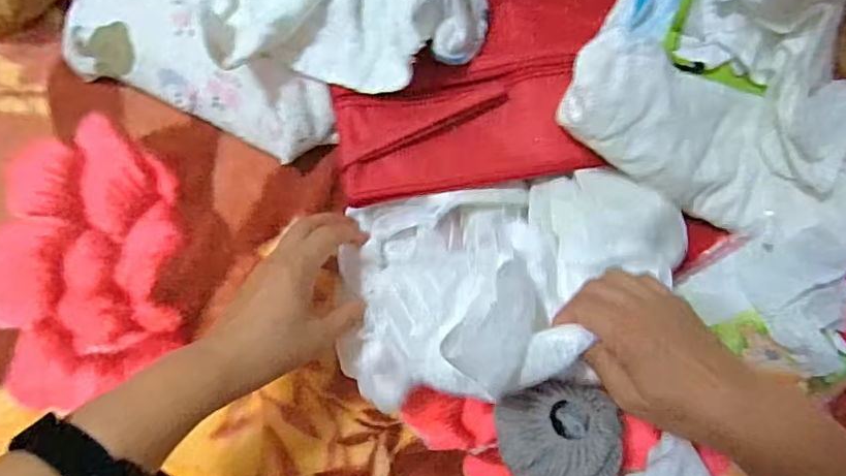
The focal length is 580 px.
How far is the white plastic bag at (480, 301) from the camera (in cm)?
38.2
